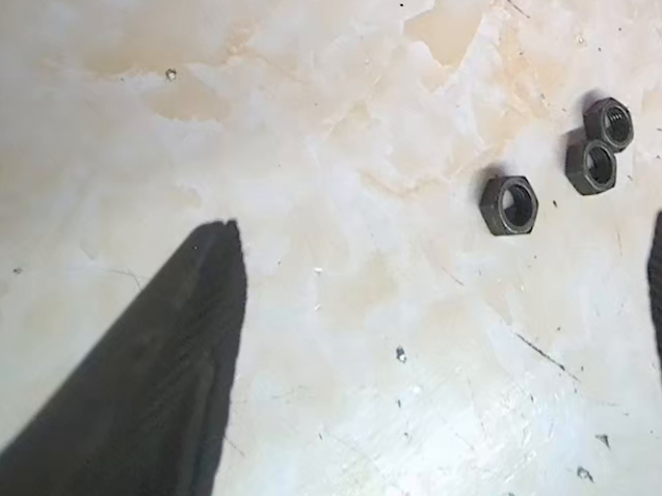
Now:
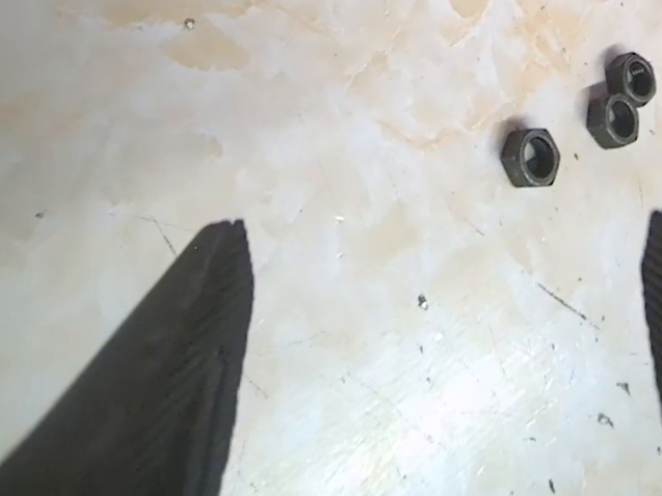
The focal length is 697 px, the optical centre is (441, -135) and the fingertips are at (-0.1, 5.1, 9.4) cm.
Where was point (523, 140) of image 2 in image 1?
[502, 188]
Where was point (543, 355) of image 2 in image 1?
[521, 407]
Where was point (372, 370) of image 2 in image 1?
[349, 426]
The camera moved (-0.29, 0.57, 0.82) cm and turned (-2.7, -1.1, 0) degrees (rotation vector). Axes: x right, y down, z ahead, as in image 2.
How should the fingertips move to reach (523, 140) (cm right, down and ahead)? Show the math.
In image 1: (502, 188)
Lens distortion: small
Without the rotation = (502, 188) rotated by (2.7, 1.1, 0) degrees = (514, 149)
Parallax in x = 514 - 523 = -9 px, too small to triangulate
Estimated depth ≈ 28.0 cm
Right of the camera ≈ 3.3 cm
Down from the camera ≈ 10.4 cm
From the fingertips = (right, down, depth) - fingertips = (3.3, 10.4, 28.0) - (-0.1, 5.1, 9.4) = (3.4, 5.3, 18.6) cm
Would closing now pinch that exact spot? no
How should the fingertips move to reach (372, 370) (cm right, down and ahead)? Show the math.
In image 1: (349, 426)
Lens distortion: small
Without the rotation = (349, 426) rotated by (2.7, 1.1, 0) degrees = (366, 373)
Parallax in x = 366 - 372 = -6 px, too small to triangulate
Estimated depth ≈ 23.4 cm
Right of the camera ≈ -2.3 cm
Down from the camera ≈ 15.9 cm
From the fingertips = (right, down, depth) - fingertips = (-2.3, 15.9, 23.4) - (-0.1, 5.1, 9.4) = (-2.2, 10.8, 14.0) cm
Would closing now pinch that exact spot? no
